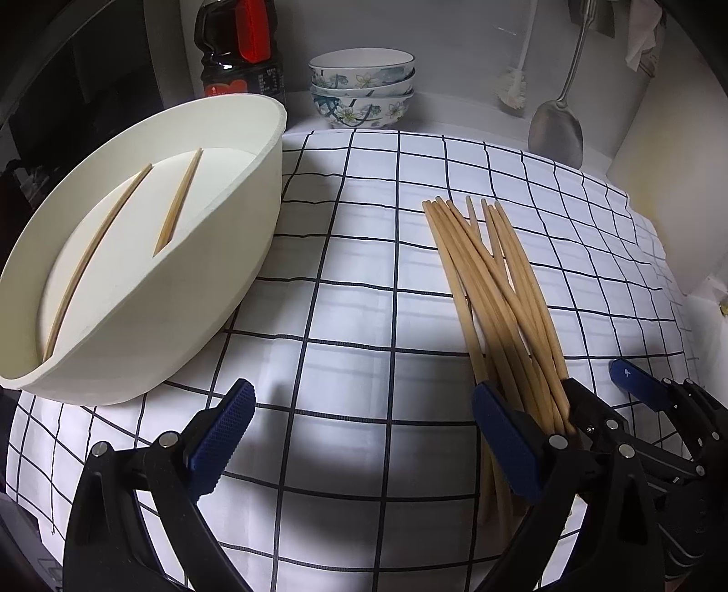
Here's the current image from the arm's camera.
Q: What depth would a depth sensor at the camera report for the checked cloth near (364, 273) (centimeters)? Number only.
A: 17.6
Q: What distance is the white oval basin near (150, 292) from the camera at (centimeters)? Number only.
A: 7.5
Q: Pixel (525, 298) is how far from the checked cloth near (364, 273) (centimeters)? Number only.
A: 11.1
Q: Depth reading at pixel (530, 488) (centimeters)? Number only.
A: 5.6
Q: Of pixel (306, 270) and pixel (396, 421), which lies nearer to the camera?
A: pixel (396, 421)
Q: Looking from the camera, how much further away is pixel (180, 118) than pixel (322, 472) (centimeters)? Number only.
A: 8.1
